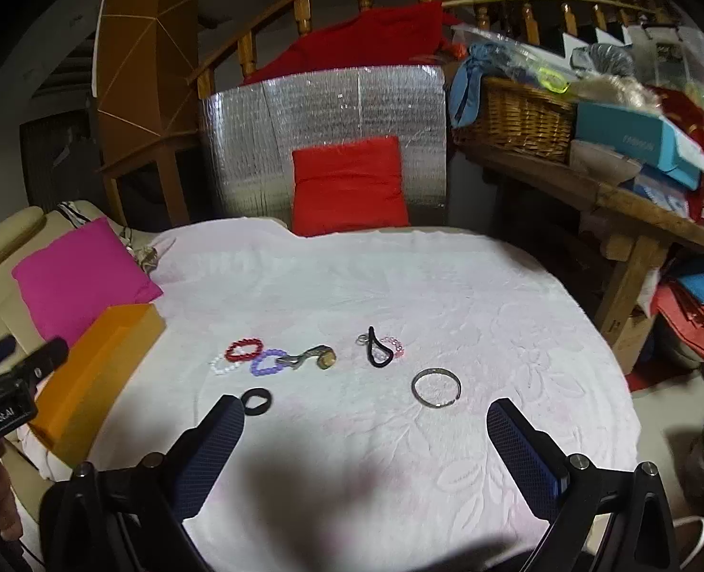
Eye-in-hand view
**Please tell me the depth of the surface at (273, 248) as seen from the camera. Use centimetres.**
Roughly 77.8 centimetres from the viewpoint.

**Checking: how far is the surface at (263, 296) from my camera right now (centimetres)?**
Depth: 58.6 centimetres.

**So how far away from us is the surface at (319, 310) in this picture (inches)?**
Close to 20.3 inches.

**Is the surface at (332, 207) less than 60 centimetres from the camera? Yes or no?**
no

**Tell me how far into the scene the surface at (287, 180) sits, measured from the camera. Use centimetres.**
It's about 117.1 centimetres away.

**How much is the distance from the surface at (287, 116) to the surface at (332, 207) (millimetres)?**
I'd say 458 millimetres.

